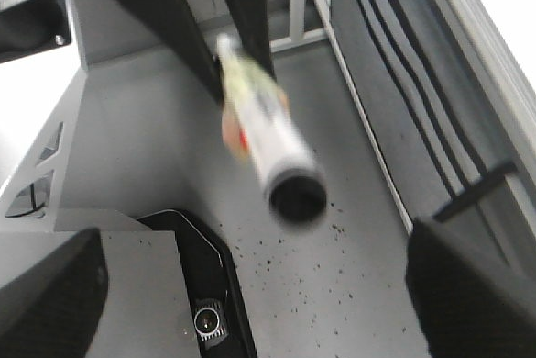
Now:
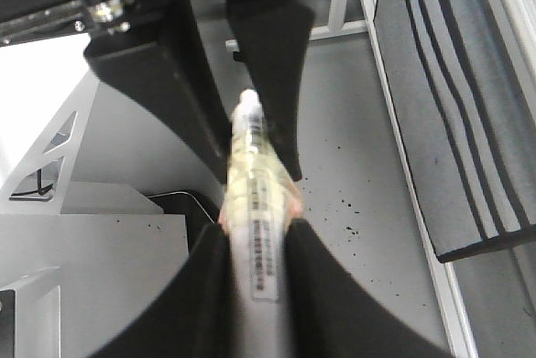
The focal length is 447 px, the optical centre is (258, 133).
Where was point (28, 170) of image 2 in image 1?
[21, 185]
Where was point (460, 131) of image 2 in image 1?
[418, 102]
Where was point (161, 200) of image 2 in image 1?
[148, 220]
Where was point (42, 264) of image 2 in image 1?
hidden
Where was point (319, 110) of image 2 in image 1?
[292, 117]
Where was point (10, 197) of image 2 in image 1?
[6, 216]
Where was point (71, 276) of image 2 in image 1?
hidden
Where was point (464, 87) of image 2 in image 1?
[415, 60]
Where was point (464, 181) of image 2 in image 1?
[428, 146]
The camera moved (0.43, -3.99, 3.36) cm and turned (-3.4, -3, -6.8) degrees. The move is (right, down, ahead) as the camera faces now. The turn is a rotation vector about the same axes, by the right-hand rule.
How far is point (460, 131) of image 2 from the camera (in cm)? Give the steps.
In image 1: (418, 102)
Lens distortion: small
Corrected for the turn = (418, 102) rotated by (3.4, 3, 6.8) degrees = (450, 95)
Parallax in y = 95 - 131 = -36 px
Pixels from centre = 95 - 133 = -38 px
Depth = (focal length · move down - pixels from centre · move ahead) / parallax = (447 · (-3.99) - (-38) · 3.36) / (-36) = (-1783.53 - (-127.68)) / (-36) = -1655.85 / (-36) = 46.0 cm
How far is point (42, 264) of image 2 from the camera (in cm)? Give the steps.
In image 1: hidden, so can't triangulate
Depth ≈ 51.3 cm
